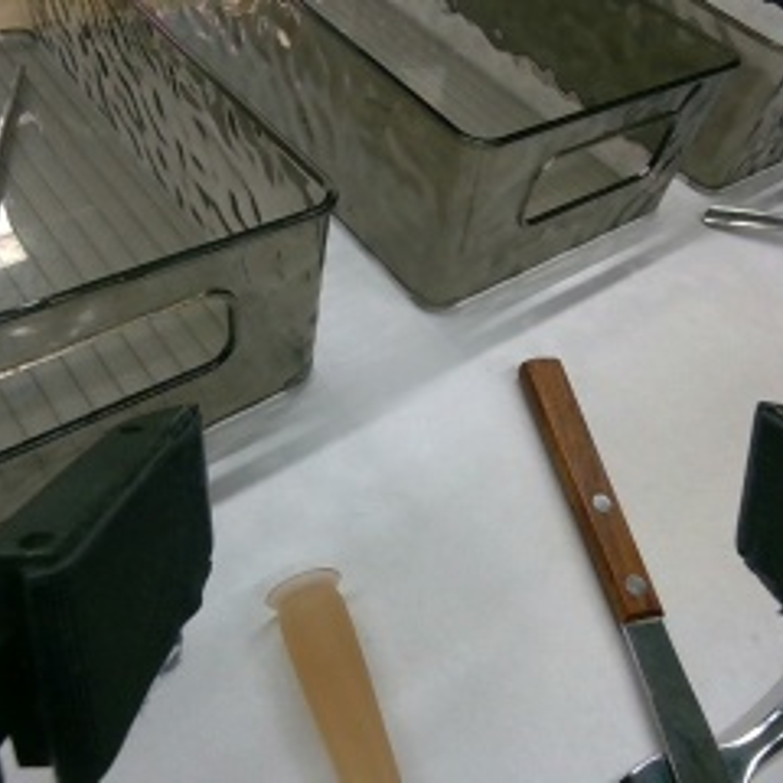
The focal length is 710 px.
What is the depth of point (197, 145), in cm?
24.8
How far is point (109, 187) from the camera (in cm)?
28.8
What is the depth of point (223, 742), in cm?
17.4
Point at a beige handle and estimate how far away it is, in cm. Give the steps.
Position in the image: (308, 601)
Edge pixels: (304, 691), (367, 671)
Size in pixels = √((367 - 304)² + (691 - 671)²) = 66 px
Physical size ≈ 1.6 cm
Depth = focal length × physical size / size in pixels = 710 × 1.6 / 66 = 17.2 cm
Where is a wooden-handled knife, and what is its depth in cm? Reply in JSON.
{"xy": [686, 738], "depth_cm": 18.7}
